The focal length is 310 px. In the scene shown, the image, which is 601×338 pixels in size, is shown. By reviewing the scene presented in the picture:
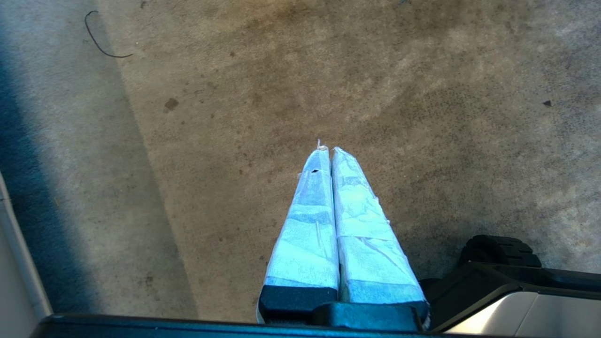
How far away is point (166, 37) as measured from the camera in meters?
0.53

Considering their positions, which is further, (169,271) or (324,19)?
(169,271)

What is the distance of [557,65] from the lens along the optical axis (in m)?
0.53

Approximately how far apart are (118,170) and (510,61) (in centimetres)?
72.8

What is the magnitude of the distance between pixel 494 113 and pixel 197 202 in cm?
55.9

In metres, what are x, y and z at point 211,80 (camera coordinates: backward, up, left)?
(-0.534, 0.164, 0.157)

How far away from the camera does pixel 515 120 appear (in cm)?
54.3

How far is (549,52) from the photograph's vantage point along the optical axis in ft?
1.75

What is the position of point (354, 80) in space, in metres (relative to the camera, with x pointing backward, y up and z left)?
(-0.535, 0.163, -0.095)

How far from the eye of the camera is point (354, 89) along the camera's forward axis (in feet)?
1.76

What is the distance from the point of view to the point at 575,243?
0.57 meters

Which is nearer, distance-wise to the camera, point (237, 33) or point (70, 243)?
point (237, 33)

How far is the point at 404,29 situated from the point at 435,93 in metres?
0.12

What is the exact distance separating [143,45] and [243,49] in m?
0.17

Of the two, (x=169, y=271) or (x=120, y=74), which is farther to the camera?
(x=169, y=271)

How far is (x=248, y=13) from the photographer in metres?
0.52

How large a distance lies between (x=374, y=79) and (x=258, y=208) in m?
0.31

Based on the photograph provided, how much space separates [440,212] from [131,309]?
2.002 feet

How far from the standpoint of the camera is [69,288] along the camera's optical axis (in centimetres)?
57.2

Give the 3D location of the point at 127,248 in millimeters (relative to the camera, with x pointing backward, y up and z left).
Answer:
(-565, -140, 324)

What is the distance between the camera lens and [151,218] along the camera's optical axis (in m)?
0.56
